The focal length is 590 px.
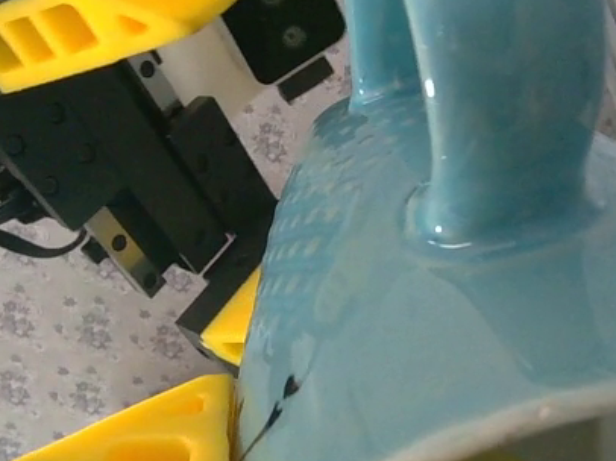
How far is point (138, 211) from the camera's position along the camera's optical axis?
206mm

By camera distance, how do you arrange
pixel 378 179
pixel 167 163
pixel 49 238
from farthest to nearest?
pixel 49 238 → pixel 167 163 → pixel 378 179

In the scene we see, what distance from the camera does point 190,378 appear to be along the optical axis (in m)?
0.723

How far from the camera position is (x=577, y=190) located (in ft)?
0.228

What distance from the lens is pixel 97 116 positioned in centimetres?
18.2

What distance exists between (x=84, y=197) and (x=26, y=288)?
520 millimetres

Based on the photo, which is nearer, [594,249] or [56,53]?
[594,249]

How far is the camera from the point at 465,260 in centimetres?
6.8

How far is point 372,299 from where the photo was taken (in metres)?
0.069

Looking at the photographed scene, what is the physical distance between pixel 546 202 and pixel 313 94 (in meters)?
0.603

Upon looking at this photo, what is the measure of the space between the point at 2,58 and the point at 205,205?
0.098 meters

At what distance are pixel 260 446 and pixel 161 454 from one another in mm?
13

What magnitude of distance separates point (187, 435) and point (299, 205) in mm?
42

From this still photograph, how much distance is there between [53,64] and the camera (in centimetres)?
12.5

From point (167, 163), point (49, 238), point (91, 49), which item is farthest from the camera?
point (49, 238)

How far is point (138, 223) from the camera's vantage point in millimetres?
208

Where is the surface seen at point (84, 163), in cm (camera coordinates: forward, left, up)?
(18.1, 7.1, 2.1)

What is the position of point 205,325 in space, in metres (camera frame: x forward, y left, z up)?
(0.199, 0.035, -0.031)

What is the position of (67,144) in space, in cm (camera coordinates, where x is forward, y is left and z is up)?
(17.7, 7.5, 2.6)

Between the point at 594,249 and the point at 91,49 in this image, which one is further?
the point at 91,49

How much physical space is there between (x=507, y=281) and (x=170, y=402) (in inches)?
1.82

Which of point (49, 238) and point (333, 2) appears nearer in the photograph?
point (333, 2)

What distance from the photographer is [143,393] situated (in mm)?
714
